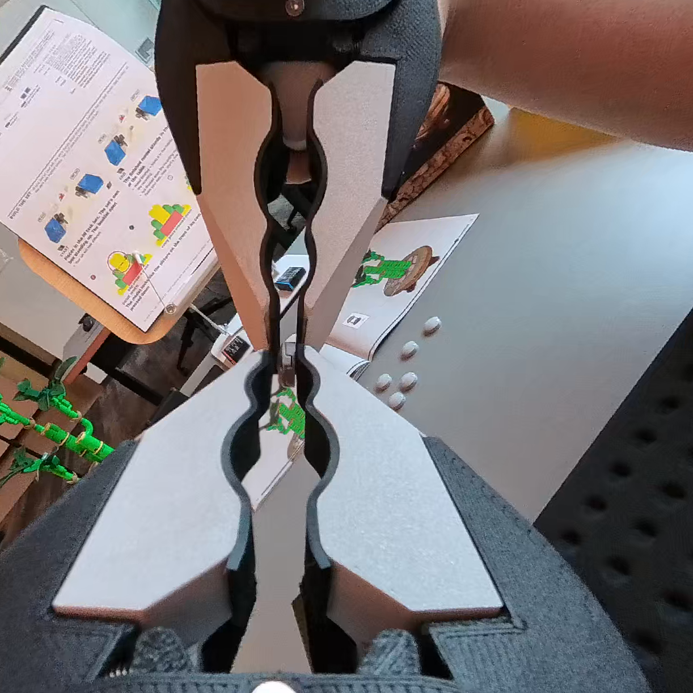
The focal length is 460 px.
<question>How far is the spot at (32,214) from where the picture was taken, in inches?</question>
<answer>Looks like 22.8 inches.</answer>
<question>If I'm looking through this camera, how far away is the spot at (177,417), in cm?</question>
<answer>9.7 centimeters, roughly.</answer>
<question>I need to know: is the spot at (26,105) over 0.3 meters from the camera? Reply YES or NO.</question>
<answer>YES.</answer>
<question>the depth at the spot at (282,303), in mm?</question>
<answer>Estimated at 724 millimeters.</answer>
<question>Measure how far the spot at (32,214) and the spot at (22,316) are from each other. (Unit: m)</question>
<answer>roughly 4.320 meters</answer>
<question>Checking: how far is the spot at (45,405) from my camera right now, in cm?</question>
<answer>Roughly 43.4 centimeters.</answer>
